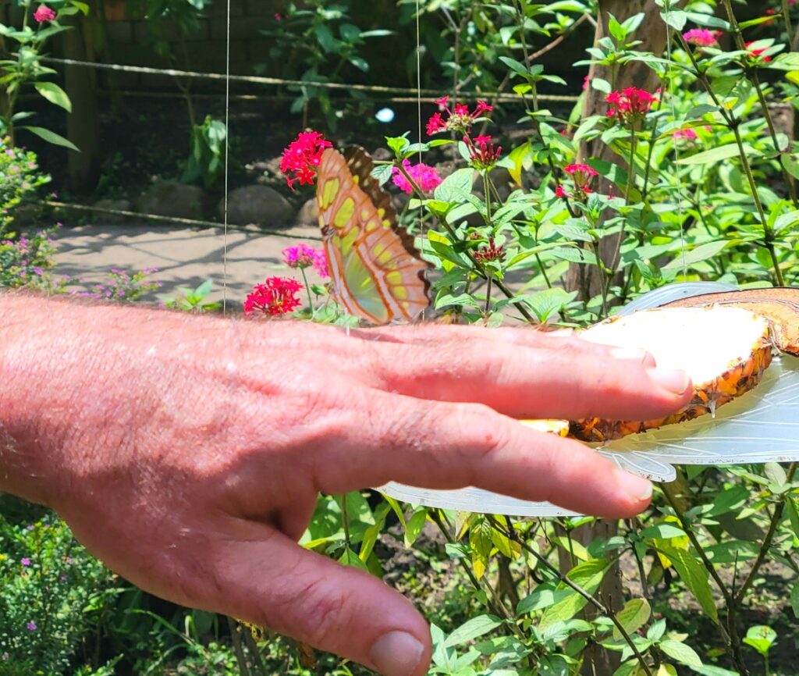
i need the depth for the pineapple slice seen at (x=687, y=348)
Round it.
about 0.59 m
